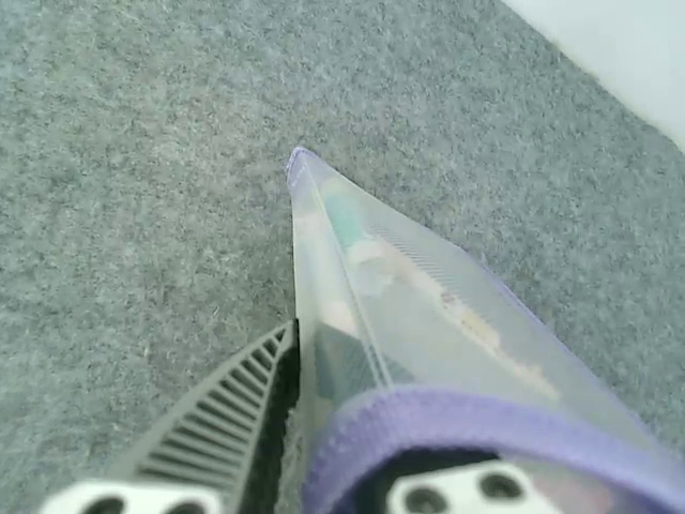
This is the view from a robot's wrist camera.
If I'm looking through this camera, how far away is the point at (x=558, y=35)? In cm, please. Approx. 40.7 cm.
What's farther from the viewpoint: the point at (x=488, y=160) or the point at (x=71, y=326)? The point at (x=488, y=160).
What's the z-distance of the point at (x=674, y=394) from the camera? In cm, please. Approx. 40.7 cm.
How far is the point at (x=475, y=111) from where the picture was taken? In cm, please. Approx. 36.3 cm.
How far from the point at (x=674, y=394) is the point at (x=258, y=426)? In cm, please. Approx. 43.9 cm.
